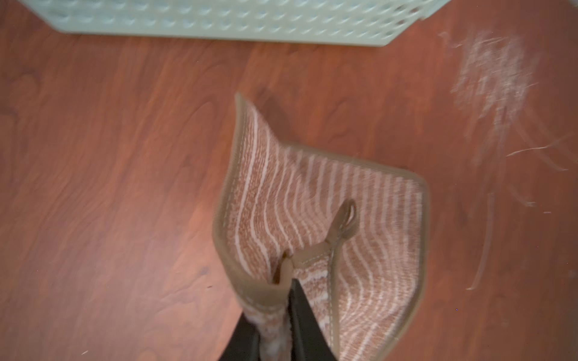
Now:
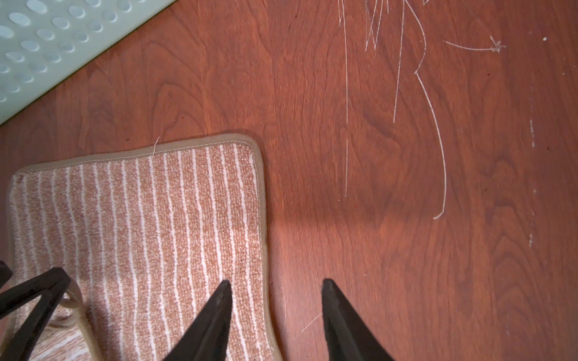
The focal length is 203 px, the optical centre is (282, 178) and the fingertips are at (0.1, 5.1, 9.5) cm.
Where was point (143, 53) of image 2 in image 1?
[339, 66]
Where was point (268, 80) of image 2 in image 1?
[414, 146]
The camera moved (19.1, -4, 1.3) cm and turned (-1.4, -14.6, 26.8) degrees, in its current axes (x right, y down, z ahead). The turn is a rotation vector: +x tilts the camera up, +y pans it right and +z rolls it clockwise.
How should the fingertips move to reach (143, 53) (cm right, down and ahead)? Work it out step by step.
Match in image 1: (339, 66)
Lens distortion: small
Without the rotation = (339, 66) rotated by (1.4, 14.6, -26.8) degrees = (333, 23)
Disparity in x = 333 - 143 = 190 px
Pixels from centre = 333 - 282 = 51 px
Depth = (focal length · move right - pixels from centre · move ahead) / disparity = (203 · 19.1 - 51 · 1.3) / 190 = (3877.3 - 66.3) / 190 = 3811 / 190 = 20.1 cm
Right of the camera ≈ -13.8 cm
Down from the camera ≈ -11.7 cm
From the fingertips = (right, down, depth) - fingertips = (-13.8, -11.7, 20.1) - (0.1, 5.1, 9.5) = (-13.9, -16.8, 10.6) cm
Between the fingers? no
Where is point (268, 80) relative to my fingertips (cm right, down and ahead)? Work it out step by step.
Match in image 1: (414, 146)
Lens distortion: small
Without the rotation = (414, 146) rotated by (1.4, 14.6, -26.8) degrees = (464, 50)
Disparity in x = 464 - 268 = 196 px
Pixels from centre = 464 - 282 = 182 px
Depth = (focal length · move right - pixels from centre · move ahead) / disparity = (203 · 19.1 - 182 · 1.3) / 196 = (3877.3 - 236.6) / 196 = 3640.7 / 196 = 18.6 cm
Right of the camera ≈ -1.2 cm
Down from the camera ≈ -8.4 cm
From the fingertips = (right, down, depth) - fingertips = (-1.2, -8.4, 18.6) - (0.1, 5.1, 9.5) = (-1.3, -13.5, 9.1) cm
Between the fingers? no
